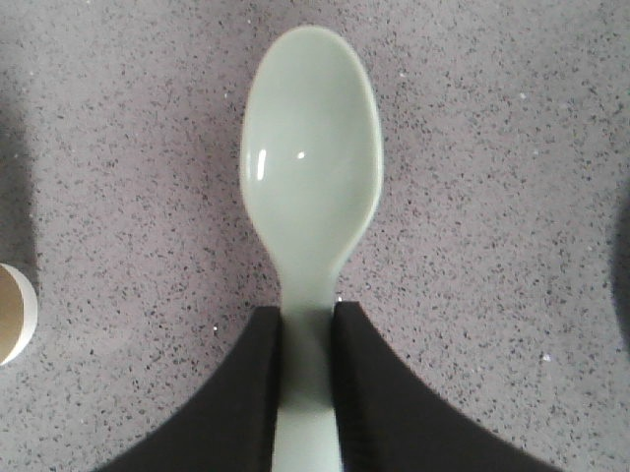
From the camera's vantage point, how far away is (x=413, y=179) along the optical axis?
27.3cm

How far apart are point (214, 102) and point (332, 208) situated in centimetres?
18.8

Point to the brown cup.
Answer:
[13,313]

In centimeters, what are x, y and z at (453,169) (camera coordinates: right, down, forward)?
(8.4, -2.6, 27.3)

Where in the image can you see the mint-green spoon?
[309, 176]

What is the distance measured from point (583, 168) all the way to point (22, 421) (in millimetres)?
334

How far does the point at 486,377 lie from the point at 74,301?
225 mm

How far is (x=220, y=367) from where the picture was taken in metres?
0.09

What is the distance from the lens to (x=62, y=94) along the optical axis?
0.29 metres

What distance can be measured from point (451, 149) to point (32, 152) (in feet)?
0.79

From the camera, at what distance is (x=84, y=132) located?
0.28 metres

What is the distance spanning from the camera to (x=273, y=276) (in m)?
0.27

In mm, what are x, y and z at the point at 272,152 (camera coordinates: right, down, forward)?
(-8, -16, 121)

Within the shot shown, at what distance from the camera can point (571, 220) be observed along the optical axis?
26.7cm

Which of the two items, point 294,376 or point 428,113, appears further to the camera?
point 428,113

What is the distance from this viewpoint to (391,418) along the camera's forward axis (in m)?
0.07

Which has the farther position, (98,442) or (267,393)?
(98,442)

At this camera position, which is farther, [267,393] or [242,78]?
[242,78]

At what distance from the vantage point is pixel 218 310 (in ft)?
0.87
